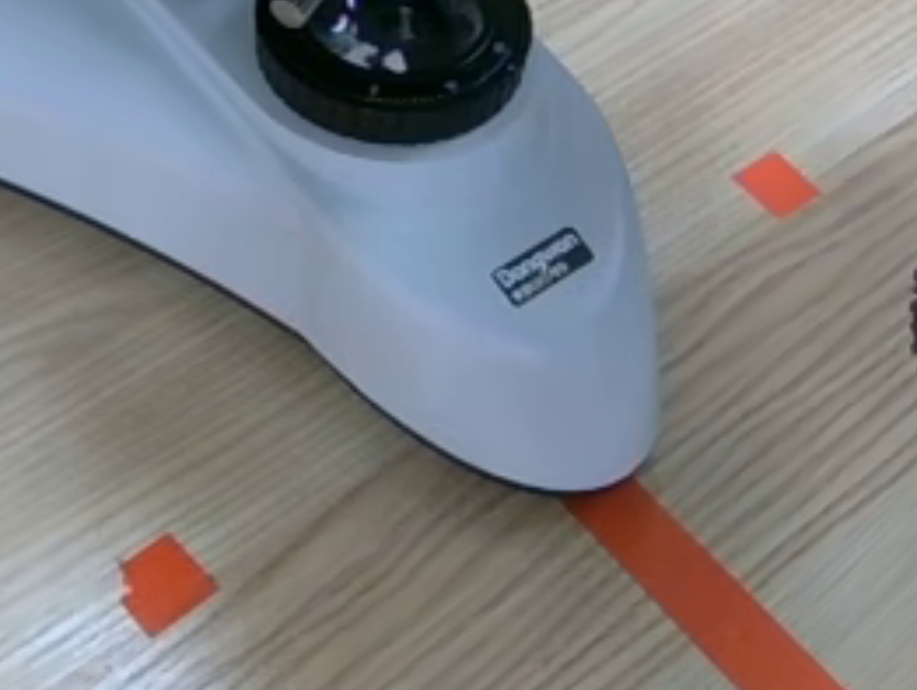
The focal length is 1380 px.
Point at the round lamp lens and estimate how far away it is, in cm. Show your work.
Position in the image: (393, 47)
Endpoints: (265, 68), (530, 39)
Apparent size = √((530 − 265)² + (68 − 39)²) = 267 px
Actual size ≈ 6.2 cm
Distance = focal length × actual size / apparent size = 1380 × 6.2 / 267 = 32.0 cm
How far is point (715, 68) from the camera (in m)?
0.436
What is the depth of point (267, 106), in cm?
31.9
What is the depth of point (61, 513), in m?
0.332
